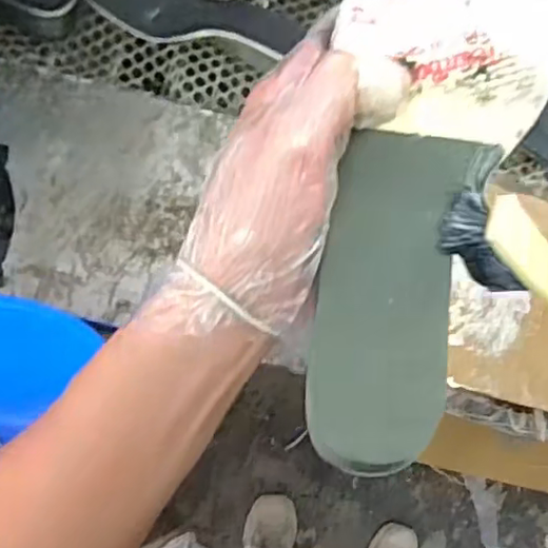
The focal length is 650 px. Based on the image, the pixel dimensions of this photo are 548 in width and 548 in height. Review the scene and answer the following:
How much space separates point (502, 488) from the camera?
4.146 ft

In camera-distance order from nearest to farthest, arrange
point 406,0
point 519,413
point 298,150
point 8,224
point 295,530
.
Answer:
point 298,150 → point 406,0 → point 519,413 → point 8,224 → point 295,530

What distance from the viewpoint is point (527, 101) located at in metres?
0.232

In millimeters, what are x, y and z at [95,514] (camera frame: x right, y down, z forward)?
(-66, 91, 247)

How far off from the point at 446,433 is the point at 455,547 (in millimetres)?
235

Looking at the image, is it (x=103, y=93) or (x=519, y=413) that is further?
(x=103, y=93)

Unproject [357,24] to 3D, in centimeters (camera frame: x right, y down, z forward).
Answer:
(3.1, -8.6, 24.4)

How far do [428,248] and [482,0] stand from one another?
3.54 inches

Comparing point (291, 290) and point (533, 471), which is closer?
point (291, 290)

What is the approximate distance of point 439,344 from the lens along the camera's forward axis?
227 millimetres

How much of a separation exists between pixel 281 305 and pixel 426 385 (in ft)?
0.189

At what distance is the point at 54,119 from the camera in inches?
28.83

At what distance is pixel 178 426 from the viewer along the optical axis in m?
0.248

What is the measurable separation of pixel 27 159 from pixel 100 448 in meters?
0.539

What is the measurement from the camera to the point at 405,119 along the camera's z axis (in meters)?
0.233

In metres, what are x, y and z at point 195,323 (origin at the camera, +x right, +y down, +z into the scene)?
(-0.026, 0.018, 0.228)

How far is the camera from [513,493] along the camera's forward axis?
1260 millimetres

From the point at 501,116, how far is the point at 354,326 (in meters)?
0.090

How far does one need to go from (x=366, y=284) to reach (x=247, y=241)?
0.144 feet

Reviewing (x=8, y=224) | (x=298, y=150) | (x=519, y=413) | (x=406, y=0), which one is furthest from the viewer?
(x=8, y=224)

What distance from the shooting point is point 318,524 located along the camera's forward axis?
4.235ft

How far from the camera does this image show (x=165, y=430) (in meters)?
0.247
